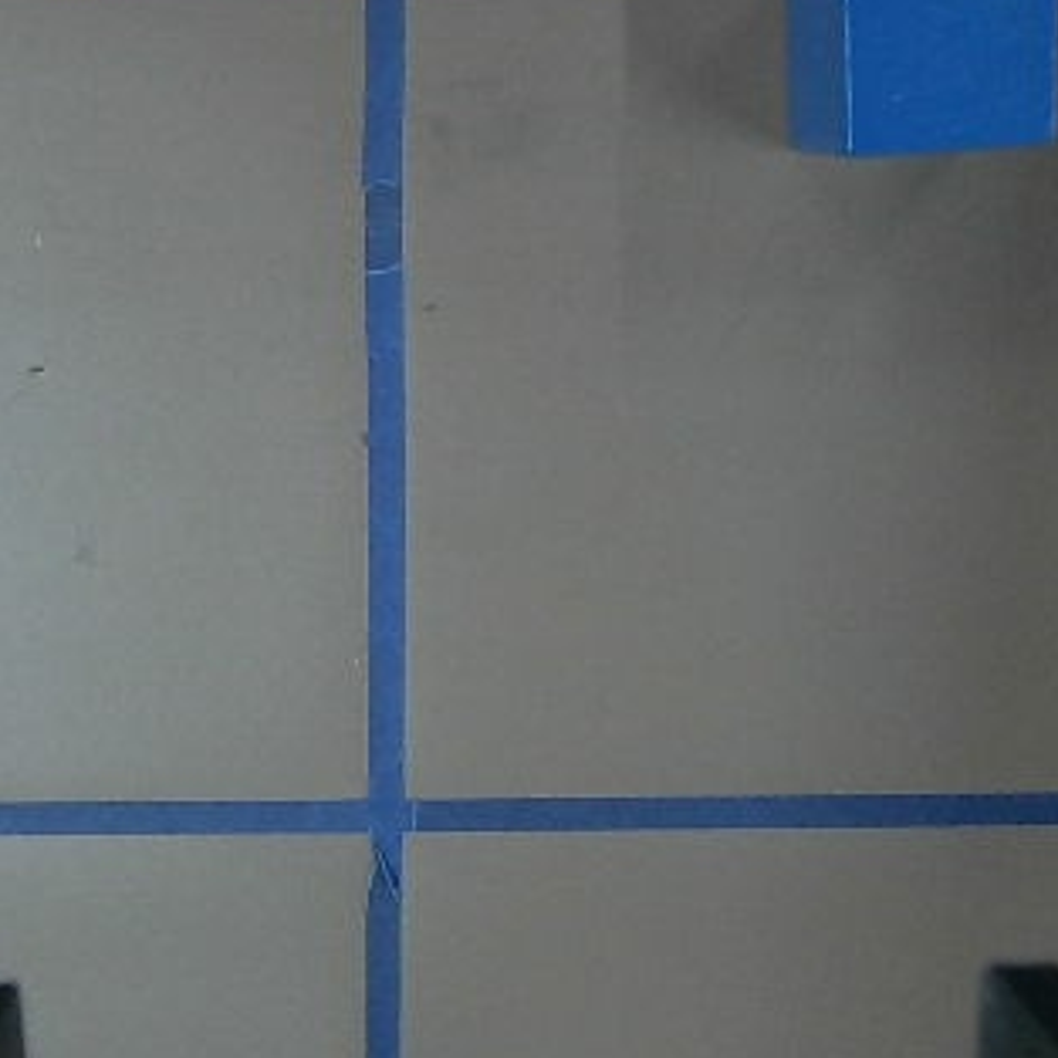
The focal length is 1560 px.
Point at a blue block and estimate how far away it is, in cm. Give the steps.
Pixel: (921, 28)
Endpoints: (792, 38), (1056, 38)
Size in pixels = 1056 - 792 = 264 px
True size ≈ 6.1 cm
Distance = focal length × true size / size in pixels = 1560 × 6.1 / 264 = 36.0 cm
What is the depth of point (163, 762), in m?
0.443
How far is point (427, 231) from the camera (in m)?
0.413
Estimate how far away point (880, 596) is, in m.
0.434
